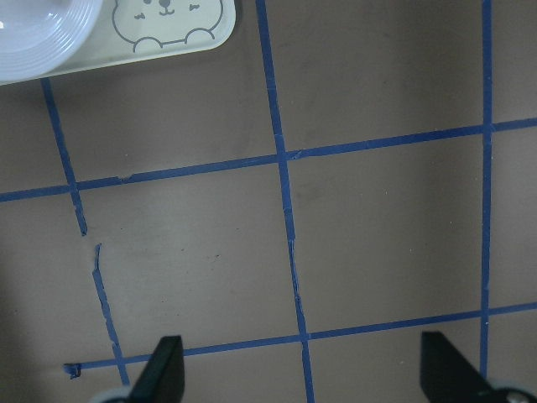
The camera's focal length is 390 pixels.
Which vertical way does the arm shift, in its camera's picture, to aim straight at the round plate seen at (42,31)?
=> Up from the camera's view.
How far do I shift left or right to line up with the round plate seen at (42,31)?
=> Best guess: 25.3 cm to the left.
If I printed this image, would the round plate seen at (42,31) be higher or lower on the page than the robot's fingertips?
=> In the image, the round plate seen at (42,31) appears higher than the robot's fingertips.
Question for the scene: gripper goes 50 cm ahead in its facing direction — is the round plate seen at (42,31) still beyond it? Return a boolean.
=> false
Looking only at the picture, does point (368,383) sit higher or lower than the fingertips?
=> Point (368,383) is lower in the picture.
